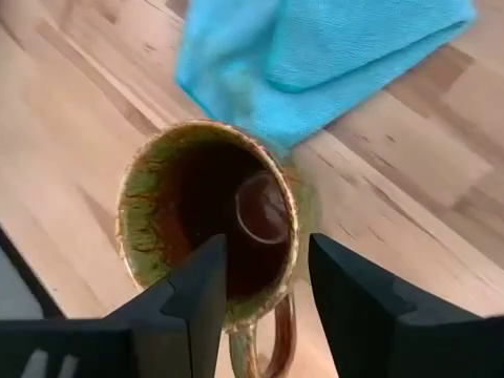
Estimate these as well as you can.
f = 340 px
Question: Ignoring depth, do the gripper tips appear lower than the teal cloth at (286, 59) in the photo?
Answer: Yes.

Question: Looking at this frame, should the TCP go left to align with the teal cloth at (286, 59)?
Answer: no

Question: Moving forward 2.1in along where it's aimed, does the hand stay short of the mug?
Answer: yes

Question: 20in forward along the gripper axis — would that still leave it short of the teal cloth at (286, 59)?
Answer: no

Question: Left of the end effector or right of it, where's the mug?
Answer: I'd say left.

